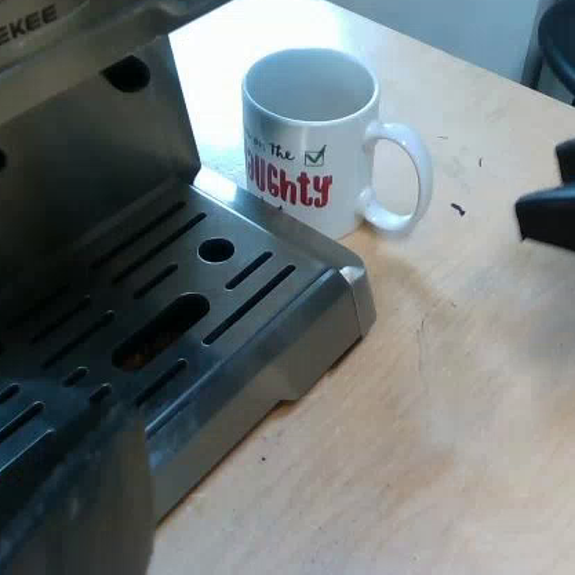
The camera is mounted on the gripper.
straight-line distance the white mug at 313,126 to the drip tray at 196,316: 12 centimetres.
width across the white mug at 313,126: 10 centimetres.
